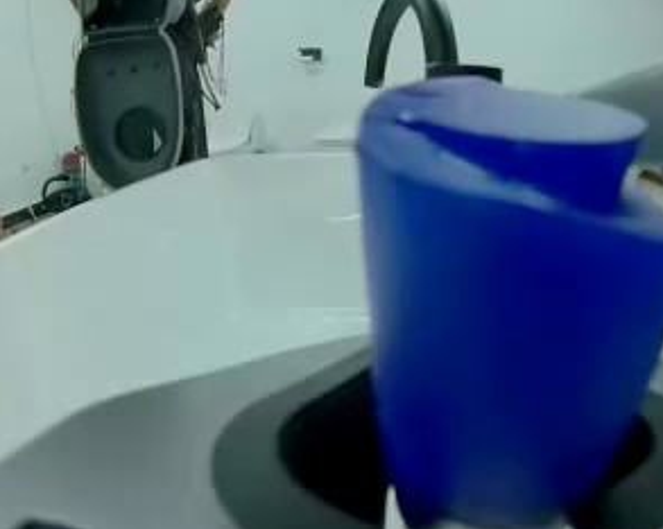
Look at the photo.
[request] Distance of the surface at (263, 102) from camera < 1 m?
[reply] no
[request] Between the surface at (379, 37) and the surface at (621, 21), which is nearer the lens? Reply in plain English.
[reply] The surface at (379, 37), I think.
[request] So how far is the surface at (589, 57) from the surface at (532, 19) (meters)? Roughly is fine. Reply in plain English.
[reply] Roughly 0.6 m in a straight line.
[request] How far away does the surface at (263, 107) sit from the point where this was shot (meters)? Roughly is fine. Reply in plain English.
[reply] The surface at (263, 107) sits about 2.7 m away.
